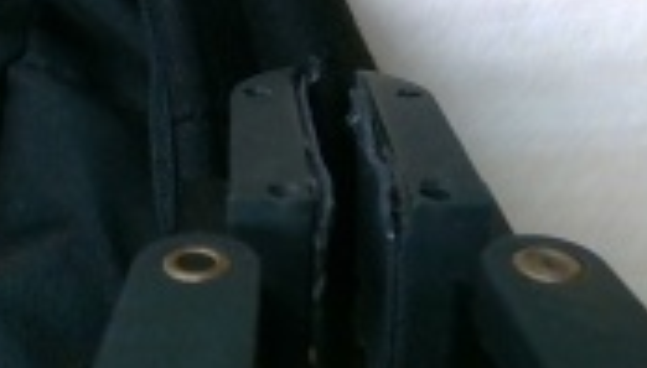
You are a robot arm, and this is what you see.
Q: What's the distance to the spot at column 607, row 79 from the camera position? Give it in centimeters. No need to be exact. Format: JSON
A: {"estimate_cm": 15}
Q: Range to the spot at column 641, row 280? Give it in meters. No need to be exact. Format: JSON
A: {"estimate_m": 0.15}
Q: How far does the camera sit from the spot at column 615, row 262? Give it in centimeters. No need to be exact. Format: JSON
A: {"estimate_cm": 15}
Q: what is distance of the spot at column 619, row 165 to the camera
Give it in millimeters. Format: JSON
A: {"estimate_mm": 152}
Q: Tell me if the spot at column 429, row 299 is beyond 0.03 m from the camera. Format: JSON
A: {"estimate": true}
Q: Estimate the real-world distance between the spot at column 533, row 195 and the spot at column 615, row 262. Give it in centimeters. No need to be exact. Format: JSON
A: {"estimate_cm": 2}
